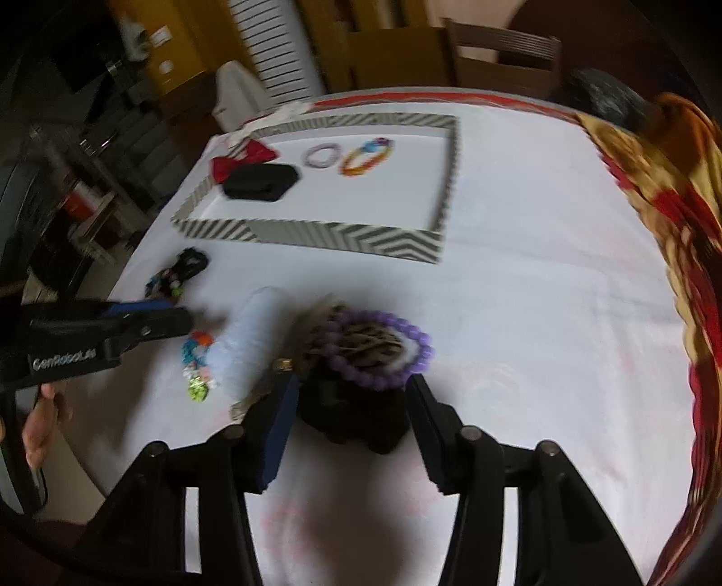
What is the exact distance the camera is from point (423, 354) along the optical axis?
17.6 cm

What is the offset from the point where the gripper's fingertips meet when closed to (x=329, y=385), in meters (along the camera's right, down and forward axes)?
(-0.014, 0.012, 0.041)

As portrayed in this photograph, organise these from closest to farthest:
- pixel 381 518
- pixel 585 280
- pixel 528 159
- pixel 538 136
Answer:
pixel 381 518 < pixel 585 280 < pixel 528 159 < pixel 538 136

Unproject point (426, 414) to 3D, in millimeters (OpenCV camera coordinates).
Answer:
(28, 38, 90)

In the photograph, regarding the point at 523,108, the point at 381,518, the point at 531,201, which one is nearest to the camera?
the point at 381,518

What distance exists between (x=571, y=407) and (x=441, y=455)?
145 millimetres

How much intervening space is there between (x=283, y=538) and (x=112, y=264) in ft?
9.801

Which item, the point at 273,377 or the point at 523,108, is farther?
the point at 523,108

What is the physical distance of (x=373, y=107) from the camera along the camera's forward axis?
0.408 m

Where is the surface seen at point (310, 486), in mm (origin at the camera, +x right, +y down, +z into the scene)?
(-26, 119, 156)

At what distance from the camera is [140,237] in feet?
6.290

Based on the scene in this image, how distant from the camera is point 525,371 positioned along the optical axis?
159mm

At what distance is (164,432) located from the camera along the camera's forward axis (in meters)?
0.195

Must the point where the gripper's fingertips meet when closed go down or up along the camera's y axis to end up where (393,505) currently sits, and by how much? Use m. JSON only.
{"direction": "down", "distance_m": 0.087}

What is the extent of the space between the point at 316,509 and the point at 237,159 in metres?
0.430

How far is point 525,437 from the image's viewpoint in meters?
0.138

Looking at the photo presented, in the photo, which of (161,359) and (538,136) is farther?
(538,136)

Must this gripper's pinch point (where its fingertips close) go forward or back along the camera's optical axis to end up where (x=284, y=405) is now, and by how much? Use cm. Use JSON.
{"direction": "back", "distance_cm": 2.9}

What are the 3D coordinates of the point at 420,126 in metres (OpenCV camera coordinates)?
(0.096, -0.243, 0.303)

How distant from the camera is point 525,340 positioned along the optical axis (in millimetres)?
169

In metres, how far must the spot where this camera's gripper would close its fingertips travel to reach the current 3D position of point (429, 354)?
0.074

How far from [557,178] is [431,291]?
9.51 inches

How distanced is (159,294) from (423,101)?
20.81 inches

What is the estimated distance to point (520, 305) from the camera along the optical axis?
0.598 feet

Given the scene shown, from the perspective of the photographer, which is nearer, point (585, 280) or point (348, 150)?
point (585, 280)

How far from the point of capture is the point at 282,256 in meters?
0.259

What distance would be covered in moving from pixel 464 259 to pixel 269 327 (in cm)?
16.1
